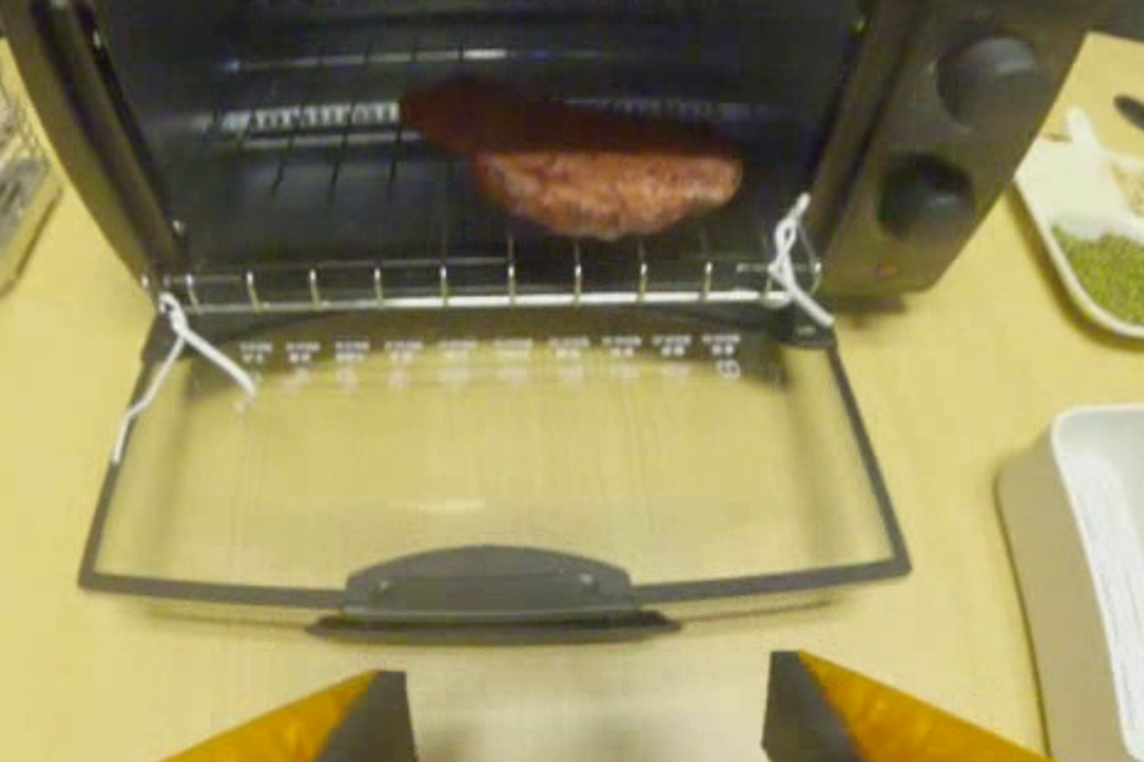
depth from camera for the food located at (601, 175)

28.2 centimeters

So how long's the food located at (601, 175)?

12.3 centimeters

